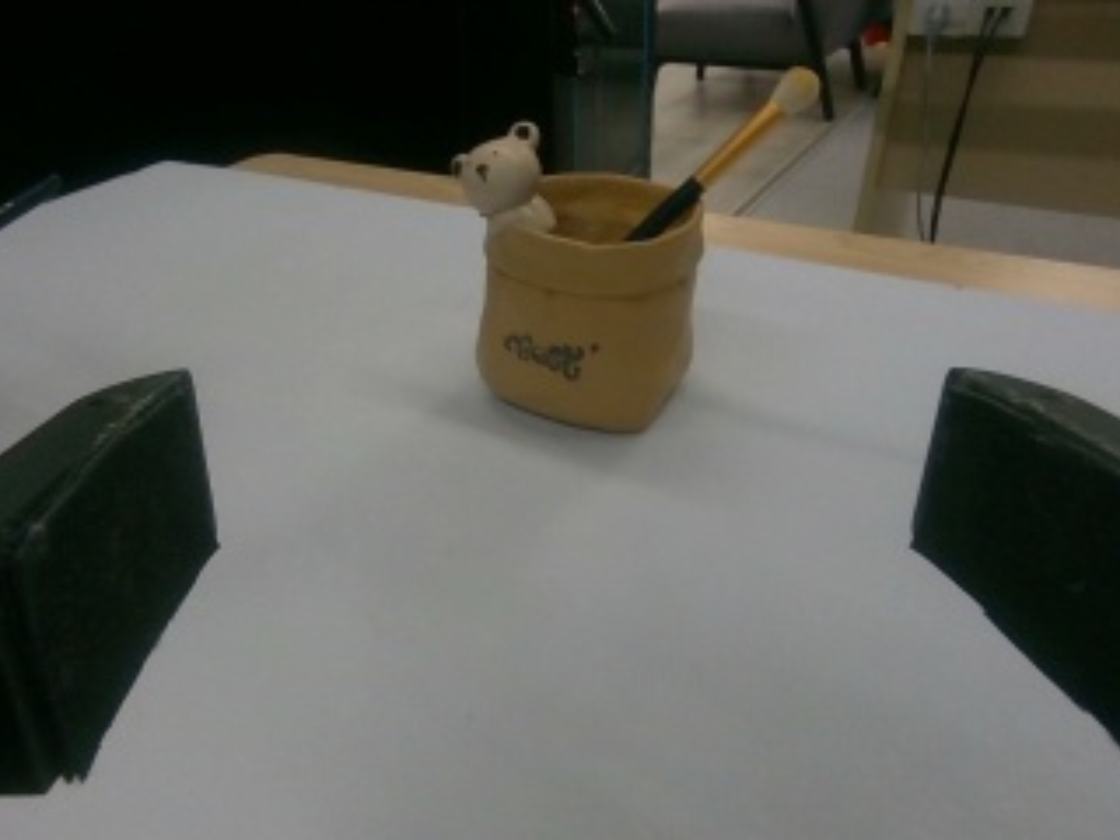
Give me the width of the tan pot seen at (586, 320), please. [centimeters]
7.5cm
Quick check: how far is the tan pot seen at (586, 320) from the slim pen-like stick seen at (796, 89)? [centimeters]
10.0cm
